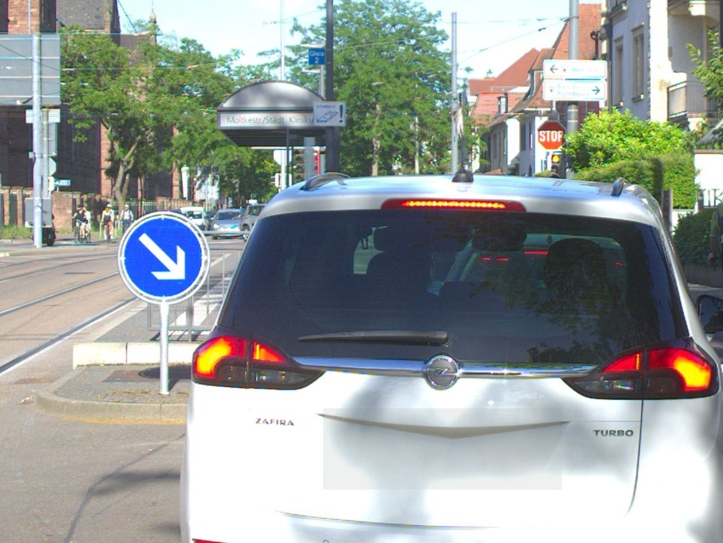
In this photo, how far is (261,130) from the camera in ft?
108

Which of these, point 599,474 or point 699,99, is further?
point 699,99

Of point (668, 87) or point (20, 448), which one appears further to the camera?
point (668, 87)

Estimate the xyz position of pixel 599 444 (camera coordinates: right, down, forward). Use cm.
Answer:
(72, 52, 624)

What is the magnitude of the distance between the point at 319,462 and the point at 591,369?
871 mm

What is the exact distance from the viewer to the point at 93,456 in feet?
41.5

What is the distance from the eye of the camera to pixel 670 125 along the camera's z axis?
2333 inches

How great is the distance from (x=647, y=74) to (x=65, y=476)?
200 ft

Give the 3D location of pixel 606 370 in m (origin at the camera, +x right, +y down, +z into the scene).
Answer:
(0.74, 0.29, 6.23)

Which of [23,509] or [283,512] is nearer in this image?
[283,512]

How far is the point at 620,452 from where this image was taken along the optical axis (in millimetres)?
6217

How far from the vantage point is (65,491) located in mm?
11247

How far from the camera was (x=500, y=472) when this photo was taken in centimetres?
636

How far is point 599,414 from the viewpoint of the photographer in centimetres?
623

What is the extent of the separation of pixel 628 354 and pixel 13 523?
4.68m

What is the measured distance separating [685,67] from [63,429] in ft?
177

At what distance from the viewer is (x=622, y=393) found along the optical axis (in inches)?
247

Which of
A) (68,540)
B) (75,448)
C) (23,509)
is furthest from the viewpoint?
(75,448)

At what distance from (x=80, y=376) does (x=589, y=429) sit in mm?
12687

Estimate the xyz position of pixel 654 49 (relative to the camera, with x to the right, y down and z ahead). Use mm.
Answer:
(9902, -7447, 69872)

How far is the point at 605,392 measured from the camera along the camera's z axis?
20.4ft

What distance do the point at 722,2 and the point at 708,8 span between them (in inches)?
18.0

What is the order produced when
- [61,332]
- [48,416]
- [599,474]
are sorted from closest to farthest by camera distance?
[599,474], [48,416], [61,332]
